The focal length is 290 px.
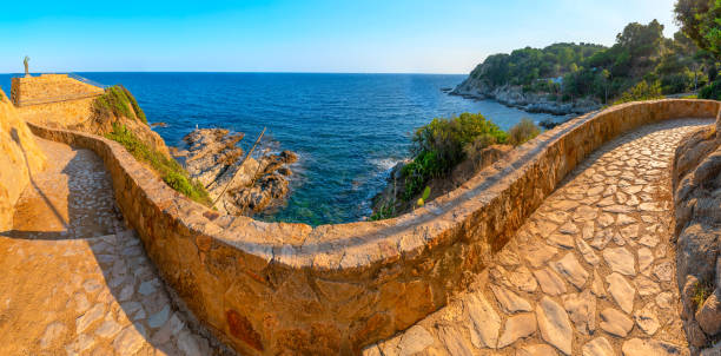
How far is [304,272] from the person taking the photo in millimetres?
2072

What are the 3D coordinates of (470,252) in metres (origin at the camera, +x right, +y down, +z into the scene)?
(1.02, 0.70, 2.70)

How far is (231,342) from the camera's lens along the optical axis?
2572mm

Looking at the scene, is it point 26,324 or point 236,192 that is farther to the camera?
point 236,192

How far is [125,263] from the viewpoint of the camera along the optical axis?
3.51 metres

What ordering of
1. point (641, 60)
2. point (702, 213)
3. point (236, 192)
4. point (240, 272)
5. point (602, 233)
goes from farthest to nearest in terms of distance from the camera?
point (641, 60) → point (236, 192) → point (602, 233) → point (702, 213) → point (240, 272)

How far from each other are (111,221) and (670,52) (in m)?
54.5

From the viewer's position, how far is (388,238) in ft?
7.59

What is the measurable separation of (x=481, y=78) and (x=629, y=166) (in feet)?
257

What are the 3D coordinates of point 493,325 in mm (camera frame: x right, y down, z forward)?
(1086, 1211, 2379)

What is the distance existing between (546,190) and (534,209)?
473 millimetres

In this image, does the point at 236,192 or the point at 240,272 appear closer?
the point at 240,272

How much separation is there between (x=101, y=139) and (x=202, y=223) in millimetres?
7604

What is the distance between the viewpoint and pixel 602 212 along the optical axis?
3723mm

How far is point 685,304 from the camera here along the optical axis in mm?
2307

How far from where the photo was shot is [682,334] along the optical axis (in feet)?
7.00

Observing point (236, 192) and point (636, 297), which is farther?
point (236, 192)

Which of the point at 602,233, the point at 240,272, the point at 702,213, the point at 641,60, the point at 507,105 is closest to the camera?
the point at 240,272

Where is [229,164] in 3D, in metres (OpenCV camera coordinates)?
(-10.12, -1.04, 22.38)

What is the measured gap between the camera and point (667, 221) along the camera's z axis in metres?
3.38

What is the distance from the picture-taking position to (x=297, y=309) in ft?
7.11

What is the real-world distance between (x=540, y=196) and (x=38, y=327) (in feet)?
18.7

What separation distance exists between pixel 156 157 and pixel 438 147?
13095mm
